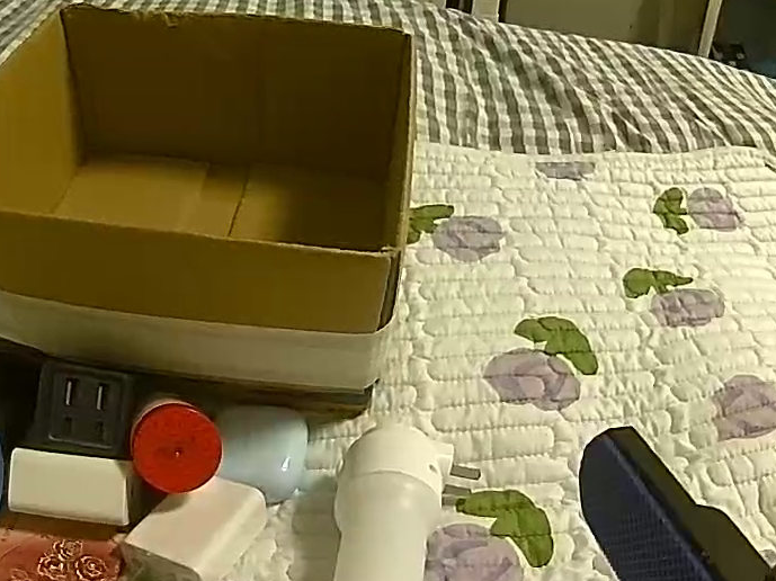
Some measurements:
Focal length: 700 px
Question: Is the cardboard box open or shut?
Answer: The cardboard box is open at the top.

Question: Let me check the distance from the black USB charger near (79, 403) to the white bottle near (383, 538). Answer in centimeters.
Answer: Around 14 cm

Question: Given the black USB charger near (79, 403) and the white bottle near (383, 538), return the one farther from the camera.
Answer: The black USB charger

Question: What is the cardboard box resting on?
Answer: a quilted bed cover

Question: need width of the red-capped bottle near (175, 448)
Answer in centimeters.
Answer: Around 4 cm

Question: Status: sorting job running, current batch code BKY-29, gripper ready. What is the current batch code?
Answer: BKY-29

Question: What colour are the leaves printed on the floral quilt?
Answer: green

Question: In three-dimensional space, how far apart are the quilt near (634, 369) and the pink patterned case near (37, 578)? Answer in centimeters.
Answer: Around 30 cm

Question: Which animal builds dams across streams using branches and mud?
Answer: Beavers build dams out of branches and mud.

